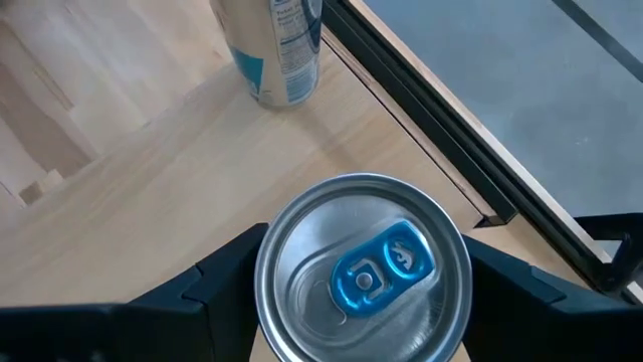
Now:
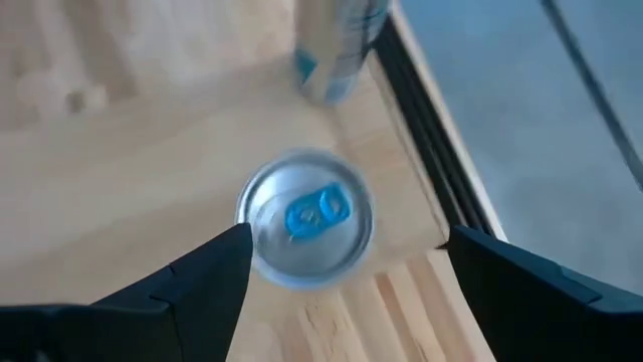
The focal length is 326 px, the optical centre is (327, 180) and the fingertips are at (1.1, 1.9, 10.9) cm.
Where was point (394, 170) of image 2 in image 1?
[397, 152]
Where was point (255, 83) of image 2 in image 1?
[209, 108]
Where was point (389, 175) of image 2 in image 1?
[394, 161]
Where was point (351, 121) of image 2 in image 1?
[328, 114]
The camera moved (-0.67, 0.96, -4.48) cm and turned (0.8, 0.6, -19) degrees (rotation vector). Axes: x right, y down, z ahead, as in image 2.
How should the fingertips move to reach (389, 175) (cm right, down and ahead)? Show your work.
Same point in image 1: (394, 161)
Lens distortion: small
With the camera's turn undone = (394, 161) rotated by (-0.8, -0.6, 19) degrees = (392, 188)
Shift in y = 188 - 175 = 13 px
Pixels from centre = 188 - 180 = 8 px
Depth = (focal length * move down - pixels from centre * move ahead) / shift = (326 * 0.96 - 8 * (-4.48)) / 13 = (312.96 - (-35.84)) / 13 = 348.8 / 13 = 26.8 cm
Right of the camera = (x - centre x) * depth / focal length = (389 - 327) * 26.8 / 326 = 5.1 cm
Down from the camera = (y - centre y) * depth / focal length = (175 - 180) * 26.8 / 326 = -0.4 cm
Offset = (right, down, depth) - fingertips = (5.1, -0.4, 26.8) - (1.1, 1.9, 10.9) = (4.0, -2.3, 15.9) cm
Between the fingers? no
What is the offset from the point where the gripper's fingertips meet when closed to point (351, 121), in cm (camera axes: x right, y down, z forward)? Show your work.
Same point in image 1: (328, 114)
Lens distortion: small
With the camera's turn undone = (328, 114) rotated by (-0.8, -0.6, 19) degrees = (345, 122)
Shift in x = 345 - 351 = -6 px, too small to triangulate
Depth by eye ≈ 27.4 cm
Right of the camera = (x - centre x) * depth / focal length = (351 - 327) * 27.4 / 326 = 2.0 cm
Down from the camera = (y - centre y) * depth / focal length = (121 - 180) * 27.4 / 326 = -5.0 cm
Offset = (right, down, depth) - fingertips = (2.0, -5.0, 27.4) - (1.1, 1.9, 10.9) = (0.9, -6.9, 16.5) cm
Between the fingers? no
